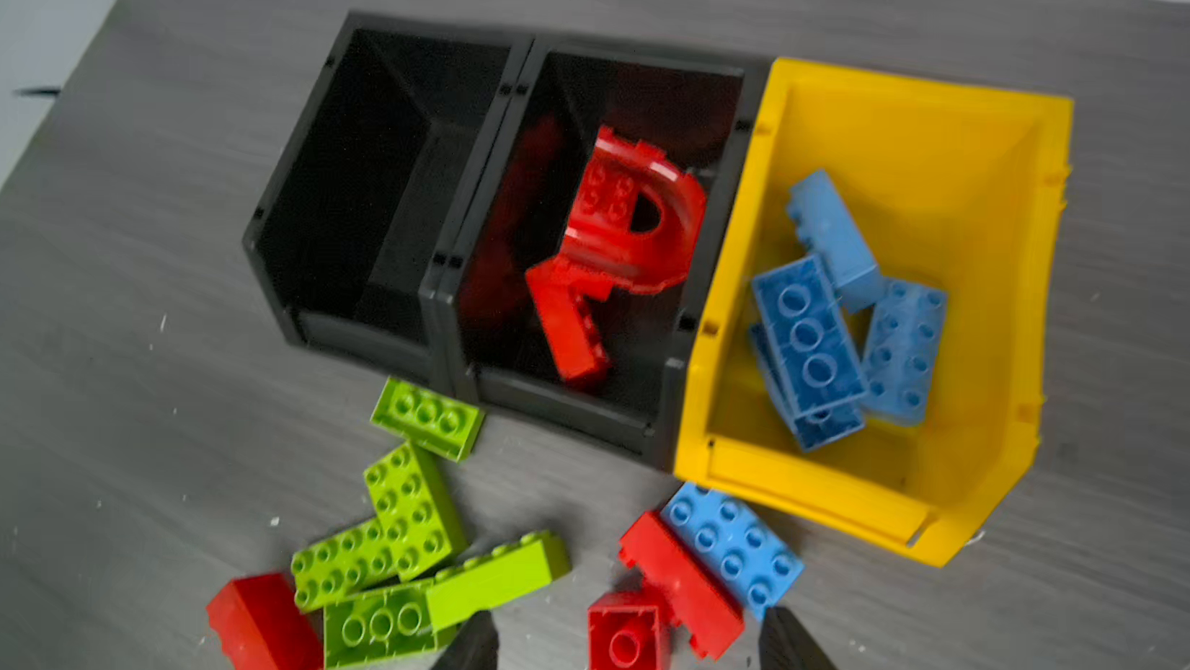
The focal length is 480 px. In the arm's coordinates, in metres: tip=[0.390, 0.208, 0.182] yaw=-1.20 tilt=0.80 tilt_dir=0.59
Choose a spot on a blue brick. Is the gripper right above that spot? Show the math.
Blue brick: at (734, 543)
Going straight down, the gripper lands at: (696, 566)
Error right in the picture ~ 0.017 m
Error up in the picture ~ 0.008 m
Picture right, in the arm's axes = (cos(yaw), sin(yaw)) = (cos(-1.20), sin(-1.20)) = (0.362, -0.932)
Picture up, in the arm's axes = (-sin(yaw), cos(yaw)) = (0.932, 0.362)
Move = error right * picture right + error up * picture up = 0.017 * (0.362, -0.932) + 0.008 * (0.932, 0.362) = (0.014, -0.013) m
New position = tip + move = (0.390, 0.208) + (0.014, -0.013) = (0.404, 0.195) m
Distance to move = sqrt(0.014**2 + (-0.013)**2) = 0.019 m
Lined up (within 0.02 m)? 0.019 < 0.02, so yes
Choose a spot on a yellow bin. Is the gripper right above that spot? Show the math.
Yellow bin: at (946, 143)
Going straight down, the gripper lands at: (696, 566)
Error right in the picture ~ 0.125 m
Error up in the picture ~ 0.172 m
Picture right, in the arm's axes = (cos(yaw), sin(yaw)) = (cos(-1.20), sin(-1.20)) = (0.362, -0.932)
Picture up, in the arm's axes = (-sin(yaw), cos(yaw)) = (0.932, 0.362)
Move = error right * picture right + error up * picture up = 0.125 * (0.362, -0.932) + 0.172 * (0.932, 0.362) = (0.206, -0.054) m
New position = tip + move = (0.390, 0.208) + (0.206, -0.054) = (0.596, 0.154) m
Distance to move = sqrt(0.206**2 + (-0.054)**2) = 0.213 m
Lined up (within 0.02 m)? 0.213 >= 0.02, so no
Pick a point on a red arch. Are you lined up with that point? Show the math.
Red arch: at (640, 218)
Going straight down, the gripper lands at: (696, 566)
Error right in the picture ~ -0.026 m
Error up in the picture ~ 0.175 m
Picture right, in the arm's axes = (cos(yaw), sin(yaw)) = (cos(-1.20), sin(-1.20)) = (0.362, -0.932)
Picture up, in the arm's axes = (-sin(yaw), cos(yaw)) = (0.932, 0.362)
Move = error right * picture right + error up * picture up = -0.026 * (0.362, -0.932) + 0.175 * (0.932, 0.362) = (0.154, 0.088) m
New position = tip + move = (0.390, 0.208) + (0.154, 0.088) = (0.544, 0.296) m
Distance to move = sqrt(0.154**2 + 0.088**2) = 0.177 m
Lined up (within 0.02 m)? 0.177 >= 0.02, so no
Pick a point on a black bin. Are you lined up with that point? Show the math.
Black bin: at (719, 107)
Going straight down, the gripper lands at: (696, 566)
Error right in the picture ~ 0.024 m
Error up in the picture ~ 0.204 m
Picture right, in the arm's axes = (cos(yaw), sin(yaw)) = (cos(-1.20), sin(-1.20)) = (0.362, -0.932)
Picture up, in the arm's axes = (-sin(yaw), cos(yaw)) = (0.932, 0.362)
Move = error right * picture right + error up * picture up = 0.024 * (0.362, -0.932) + 0.204 * (0.932, 0.362) = (0.199, 0.051) m
New position = tip + move = (0.390, 0.208) + (0.199, 0.051) = (0.589, 0.259) m
Distance to move = sqrt(0.199**2 + 0.051**2) = 0.205 m
Lined up (within 0.02 m)? 0.205 >= 0.02, so no
